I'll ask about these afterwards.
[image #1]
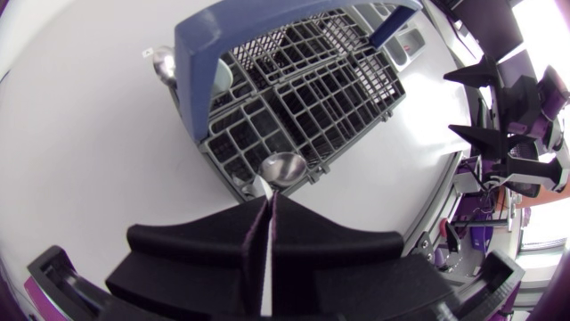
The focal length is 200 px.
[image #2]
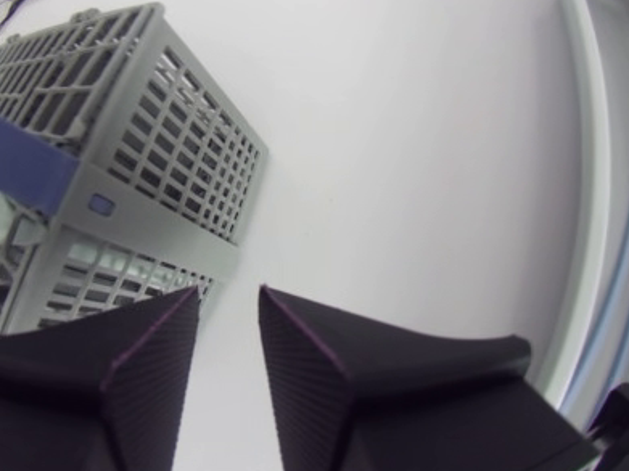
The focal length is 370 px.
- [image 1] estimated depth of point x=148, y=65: 243 mm.
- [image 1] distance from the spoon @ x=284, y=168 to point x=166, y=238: 94 mm.
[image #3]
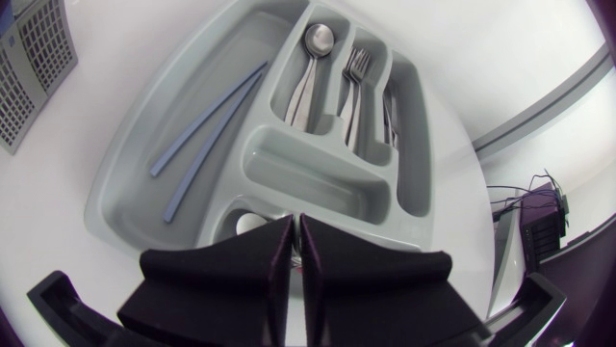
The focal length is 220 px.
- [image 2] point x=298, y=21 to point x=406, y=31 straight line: 82 mm.
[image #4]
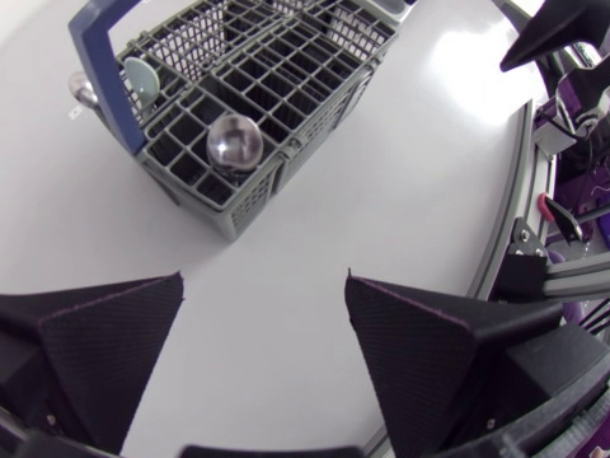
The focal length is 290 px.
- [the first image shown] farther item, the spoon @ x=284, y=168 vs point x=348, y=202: Point x=348, y=202.
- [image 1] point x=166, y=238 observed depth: 39 mm.
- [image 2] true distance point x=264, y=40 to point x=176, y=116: 155 mm.
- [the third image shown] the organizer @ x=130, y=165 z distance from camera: 124 mm.
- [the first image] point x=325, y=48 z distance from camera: 177 mm.
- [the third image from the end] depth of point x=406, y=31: 211 mm.
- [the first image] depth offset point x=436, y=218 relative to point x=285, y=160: 159 mm.
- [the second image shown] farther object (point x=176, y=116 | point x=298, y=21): Point x=298, y=21.
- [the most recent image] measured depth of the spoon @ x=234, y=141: 131 mm.
